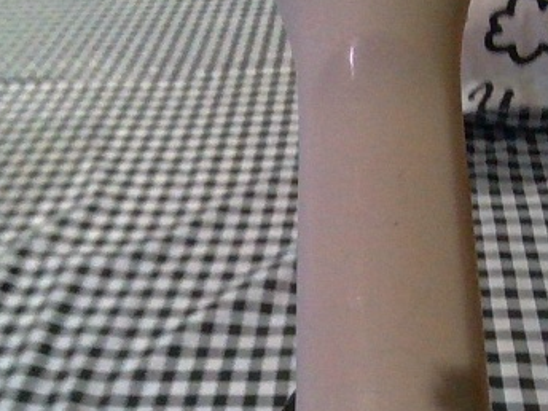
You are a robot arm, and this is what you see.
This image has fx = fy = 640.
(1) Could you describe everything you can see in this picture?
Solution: A smooth, pale pinkish-beige, elongated object runs from the top to the bottom of the view, flaring out near its top. Around it is black and white checkered fabric with some creases. In the upper right corner there is a pale item with dark line drawings on it.
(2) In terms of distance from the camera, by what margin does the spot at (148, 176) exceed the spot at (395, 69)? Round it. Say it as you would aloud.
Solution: fifty-six centimetres
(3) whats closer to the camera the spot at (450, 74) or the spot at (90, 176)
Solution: the spot at (450, 74)
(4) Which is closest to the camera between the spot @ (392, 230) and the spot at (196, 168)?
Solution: the spot @ (392, 230)
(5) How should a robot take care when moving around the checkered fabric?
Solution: It should move gently and avoid dragging across the cloth, so the fabric doesn't bunch up or snag.
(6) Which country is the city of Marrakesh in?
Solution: Morocco
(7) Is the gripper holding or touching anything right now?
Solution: I can't tell, because no gripper fingers are clearly visible and no grip can be made out.
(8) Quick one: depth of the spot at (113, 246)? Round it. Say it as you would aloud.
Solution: fifty-eight centimetres
